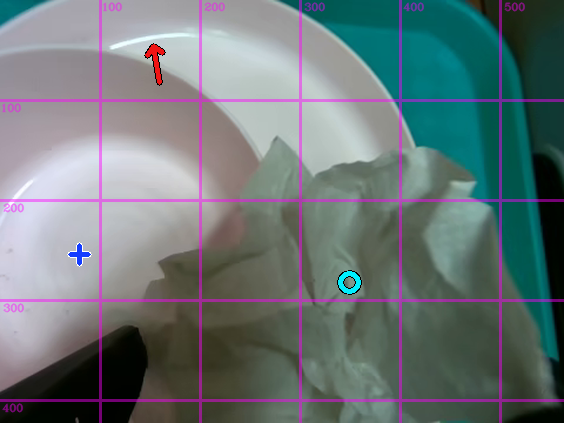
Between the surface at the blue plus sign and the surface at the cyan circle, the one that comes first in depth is the surface at the cyan circle.
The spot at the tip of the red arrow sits 0.158 m from the camera.
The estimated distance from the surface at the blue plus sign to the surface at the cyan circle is 0.114 m.
